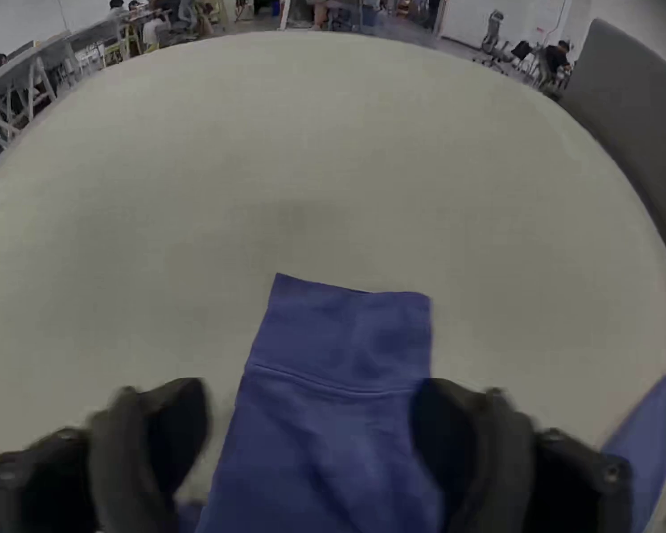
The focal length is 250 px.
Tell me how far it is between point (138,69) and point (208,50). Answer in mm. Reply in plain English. I get 188 mm.
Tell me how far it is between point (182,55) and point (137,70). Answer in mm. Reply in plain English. I get 121 mm.
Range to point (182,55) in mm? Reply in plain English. That's 389 mm.
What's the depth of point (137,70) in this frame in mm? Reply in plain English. About 361 mm.
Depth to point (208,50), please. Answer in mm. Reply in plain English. About 397 mm.
